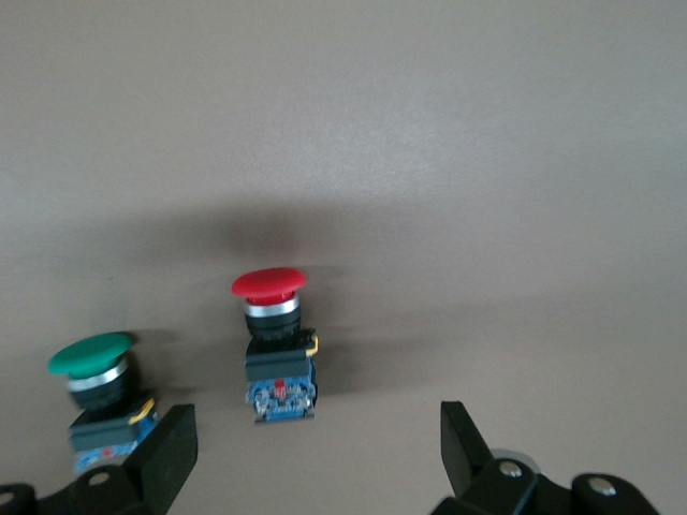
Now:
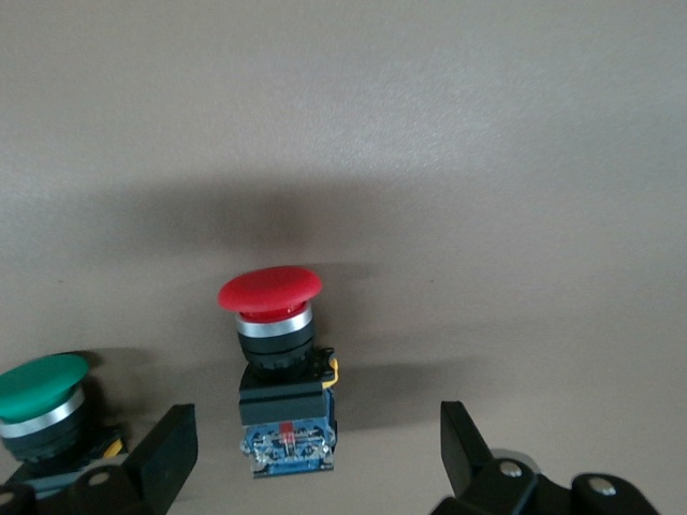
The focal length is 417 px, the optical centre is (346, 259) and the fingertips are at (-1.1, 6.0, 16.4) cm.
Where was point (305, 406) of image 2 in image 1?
[293, 367]
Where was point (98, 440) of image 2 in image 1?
[136, 398]
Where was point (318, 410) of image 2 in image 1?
[303, 370]
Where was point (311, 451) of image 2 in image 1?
[298, 402]
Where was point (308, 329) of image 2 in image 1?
[296, 312]
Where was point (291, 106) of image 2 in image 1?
[284, 151]
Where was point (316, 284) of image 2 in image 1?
[302, 280]
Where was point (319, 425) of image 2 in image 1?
[303, 382]
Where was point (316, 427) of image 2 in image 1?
[301, 383]
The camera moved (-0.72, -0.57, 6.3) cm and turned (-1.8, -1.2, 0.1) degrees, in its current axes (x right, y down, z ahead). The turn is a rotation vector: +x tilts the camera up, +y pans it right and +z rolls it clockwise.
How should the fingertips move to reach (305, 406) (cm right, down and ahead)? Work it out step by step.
In image 1: (293, 367)
Lens distortion: small
Without the rotation = (293, 367) rotated by (1.8, 1.2, -0.1) degrees = (302, 353)
Parallax in y = 353 - 406 = -53 px
Pixels from centre = 353 - 259 = 94 px
Depth = (focal length * move down - pixels from centre * move ahead) / parallax = (417 * (-0.57) - 94 * 6.3) / (-53) = (-237.69 - 592.2) / (-53) = -829.89 / (-53) = 15.7 cm
Right of the camera = (x - centre x) * depth / focal length = (305 - 346) * 15.7 / 417 = -1.5 cm
Down from the camera = (y - centre y) * depth / focal length = (406 - 259) * 15.7 / 417 = 5.5 cm
Offset = (right, down, depth) - fingertips = (-1.5, 5.5, 15.7) - (-1.1, 6.0, 16.4) = (-0.4, -0.5, -0.7) cm
Between the fingers? yes
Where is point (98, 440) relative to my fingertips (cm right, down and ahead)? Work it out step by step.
In image 1: (136, 398)
Lens distortion: small
Without the rotation = (136, 398) rotated by (1.8, 1.2, -0.1) degrees = (149, 383)
Parallax in y = 383 - 440 = -57 px
Pixels from centre = 383 - 259 = 124 px
Depth = (focal length * move down - pixels from centre * move ahead) / parallax = (417 * (-0.57) - 124 * 6.3) / (-57) = (-237.69 - 781.2) / (-57) = -1018.89 / (-57) = 17.9 cm
Right of the camera ≈ -10.8 cm
Down from the camera ≈ 7.9 cm
Offset = (right, down, depth) - fingertips = (-10.8, 7.9, 17.9) - (-1.1, 6.0, 16.4) = (-9.7, 1.9, 1.5) cm
Between the fingers? no
